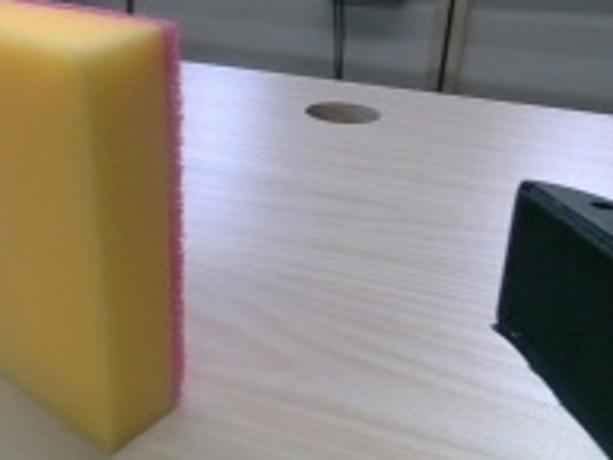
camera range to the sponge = 15.4 centimetres
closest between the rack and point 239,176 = not in frame
